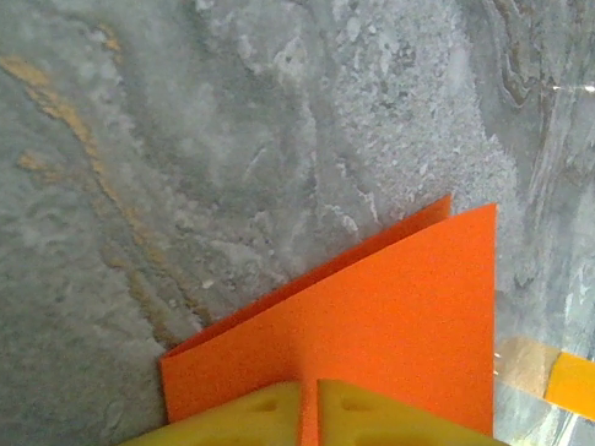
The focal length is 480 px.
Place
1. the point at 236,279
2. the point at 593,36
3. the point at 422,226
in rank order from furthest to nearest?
1. the point at 593,36
2. the point at 422,226
3. the point at 236,279

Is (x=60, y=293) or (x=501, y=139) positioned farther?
(x=501, y=139)

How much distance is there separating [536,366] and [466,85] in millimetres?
260

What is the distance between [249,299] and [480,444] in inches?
1.61

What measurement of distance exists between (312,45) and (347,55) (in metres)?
0.01

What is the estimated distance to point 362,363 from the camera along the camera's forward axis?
110mm

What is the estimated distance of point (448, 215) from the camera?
0.451 feet

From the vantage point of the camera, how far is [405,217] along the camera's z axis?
4.68 inches

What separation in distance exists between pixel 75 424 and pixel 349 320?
0.191 feet

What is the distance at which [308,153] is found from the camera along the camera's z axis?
85 millimetres

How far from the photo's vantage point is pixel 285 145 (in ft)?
0.26

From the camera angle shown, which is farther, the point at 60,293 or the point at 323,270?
the point at 323,270

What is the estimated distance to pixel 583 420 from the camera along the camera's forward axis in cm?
67.4

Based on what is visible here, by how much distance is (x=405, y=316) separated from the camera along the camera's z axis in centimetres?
12.2

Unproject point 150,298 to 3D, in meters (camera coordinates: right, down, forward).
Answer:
(-0.020, 0.010, 0.066)

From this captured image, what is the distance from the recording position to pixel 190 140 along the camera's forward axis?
0.07 meters

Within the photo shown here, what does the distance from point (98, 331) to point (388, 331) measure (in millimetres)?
74

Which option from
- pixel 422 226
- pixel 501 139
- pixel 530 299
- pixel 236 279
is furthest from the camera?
pixel 530 299

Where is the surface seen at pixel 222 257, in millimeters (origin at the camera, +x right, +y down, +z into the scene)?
(-12, 5, 75)

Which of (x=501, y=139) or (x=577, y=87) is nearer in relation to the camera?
(x=501, y=139)

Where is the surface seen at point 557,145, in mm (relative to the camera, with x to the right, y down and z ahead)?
(120, -36, 220)

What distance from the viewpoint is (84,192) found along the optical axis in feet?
0.18
